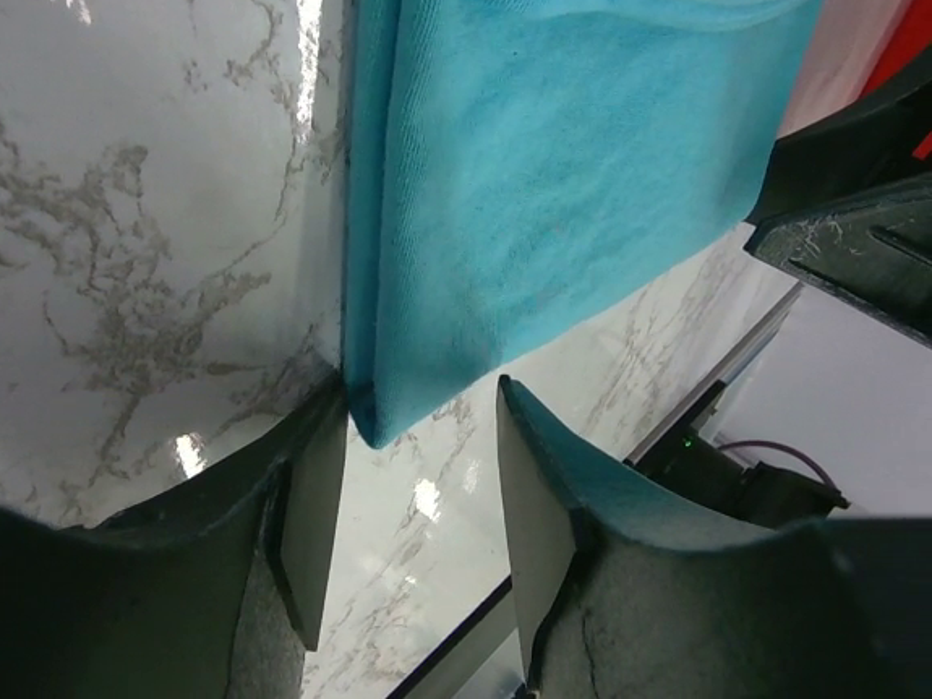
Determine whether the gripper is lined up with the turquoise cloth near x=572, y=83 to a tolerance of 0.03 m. No.
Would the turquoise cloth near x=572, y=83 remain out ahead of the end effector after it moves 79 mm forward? No.
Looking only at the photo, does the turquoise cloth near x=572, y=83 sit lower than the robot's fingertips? No.
